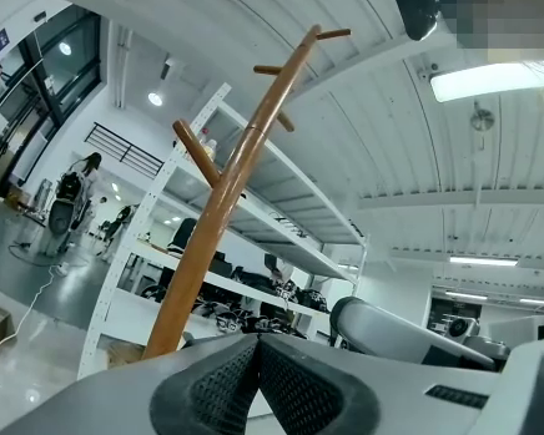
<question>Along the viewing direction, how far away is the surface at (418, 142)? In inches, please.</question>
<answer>67</answer>
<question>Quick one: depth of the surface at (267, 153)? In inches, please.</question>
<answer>47</answer>
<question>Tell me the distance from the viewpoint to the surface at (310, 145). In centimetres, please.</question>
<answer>238</answer>
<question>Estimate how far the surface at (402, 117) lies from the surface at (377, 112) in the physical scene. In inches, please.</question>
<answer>10</answer>
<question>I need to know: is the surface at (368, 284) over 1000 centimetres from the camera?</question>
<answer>No</answer>
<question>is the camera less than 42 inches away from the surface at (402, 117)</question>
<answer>No</answer>
